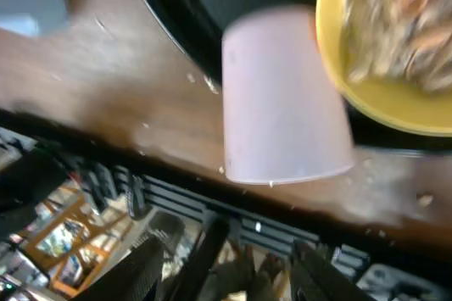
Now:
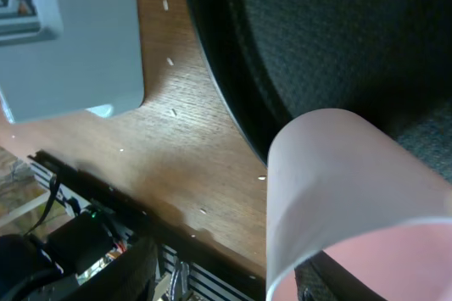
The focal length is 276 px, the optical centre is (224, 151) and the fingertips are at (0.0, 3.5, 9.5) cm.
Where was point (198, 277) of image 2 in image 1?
[152, 189]
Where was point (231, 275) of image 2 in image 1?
[181, 180]
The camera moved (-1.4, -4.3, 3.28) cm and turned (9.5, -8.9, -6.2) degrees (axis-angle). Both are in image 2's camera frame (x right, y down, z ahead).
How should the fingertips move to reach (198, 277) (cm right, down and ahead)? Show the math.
Same point in image 1: (152, 189)
Lens distortion: small
With the camera's turn undone = (152, 189) rotated by (-9.5, 8.9, 6.2) degrees = (189, 229)
Shift in y = 229 - 277 = -48 px
Pixels from centre = 229 - 151 = 78 px
Depth = (focal length × move down - pixels from centre × move ahead) / shift = (276 × (-4.3) - 78 × 3.28) / (-48) = (-1186.8 - 255.84) / (-48) = -1442.64 / (-48) = 30.1 cm
Right of the camera = (x - centre x) × depth / focal length = (198 - 224) × 30.1 / 276 = -2.8 cm
Down from the camera = (y - centre y) × depth / focal length = (277 - 151) × 30.1 / 276 = 13.7 cm
From the fingertips = (right, down, depth) - fingertips = (-2.8, 13.7, 30.1) - (0.0, 3.5, 9.5) = (-2.8, 10.2, 20.6) cm
Between the fingers? no
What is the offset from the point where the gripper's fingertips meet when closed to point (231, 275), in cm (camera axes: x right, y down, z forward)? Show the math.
Same point in image 1: (181, 180)
Lens distortion: small
With the camera's turn undone = (181, 180) rotated by (-9.5, 8.9, 6.2) degrees = (218, 224)
Shift in y = 224 - 275 = -51 px
Pixels from centre = 224 - 151 = 73 px
Depth = (focal length × move down - pixels from centre × move ahead) / shift = (276 × (-4.3) - 73 × 3.28) / (-51) = (-1186.8 - 239.44) / (-51) = -1426.24 / (-51) = 28.0 cm
Right of the camera ≈ 0.8 cm
Down from the camera ≈ 12.7 cm
From the fingertips = (right, down, depth) - fingertips = (0.8, 12.7, 28.0) - (0.0, 3.5, 9.5) = (0.8, 9.2, 18.5) cm
Between the fingers? no
